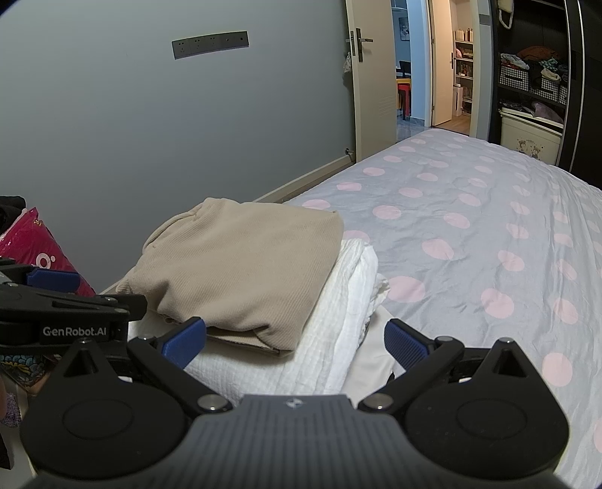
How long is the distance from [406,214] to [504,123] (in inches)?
79.31

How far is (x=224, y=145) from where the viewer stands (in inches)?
53.31

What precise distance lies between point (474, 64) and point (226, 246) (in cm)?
237.4

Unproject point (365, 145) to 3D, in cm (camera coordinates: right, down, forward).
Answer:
(51.9, -84.0, 202.0)

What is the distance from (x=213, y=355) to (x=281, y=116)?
1.601m

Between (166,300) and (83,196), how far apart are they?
1.145 metres

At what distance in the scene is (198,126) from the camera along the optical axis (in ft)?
3.957

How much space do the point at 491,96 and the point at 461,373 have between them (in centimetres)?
241.7

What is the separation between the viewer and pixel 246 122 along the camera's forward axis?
1.384m

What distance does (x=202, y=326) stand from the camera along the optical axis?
0.452 ft

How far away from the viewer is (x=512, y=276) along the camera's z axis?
0.450 meters

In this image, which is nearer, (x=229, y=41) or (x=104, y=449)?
(x=104, y=449)

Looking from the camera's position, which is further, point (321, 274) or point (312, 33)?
point (312, 33)

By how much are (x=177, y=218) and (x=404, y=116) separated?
373.7 cm

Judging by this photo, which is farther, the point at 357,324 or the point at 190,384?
the point at 357,324

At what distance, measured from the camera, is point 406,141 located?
1.109 metres

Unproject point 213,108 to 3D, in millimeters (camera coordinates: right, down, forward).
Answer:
(-423, -719, 1216)

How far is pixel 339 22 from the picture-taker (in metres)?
1.428

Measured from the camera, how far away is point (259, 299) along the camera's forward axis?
0.609 feet

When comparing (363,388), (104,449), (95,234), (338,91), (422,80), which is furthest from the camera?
(422,80)

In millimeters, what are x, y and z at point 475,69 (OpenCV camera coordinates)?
(1363, -1421, 1486)

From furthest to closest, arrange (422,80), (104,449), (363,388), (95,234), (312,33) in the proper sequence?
(422,80), (312,33), (95,234), (363,388), (104,449)

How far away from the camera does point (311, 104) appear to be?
1631 millimetres
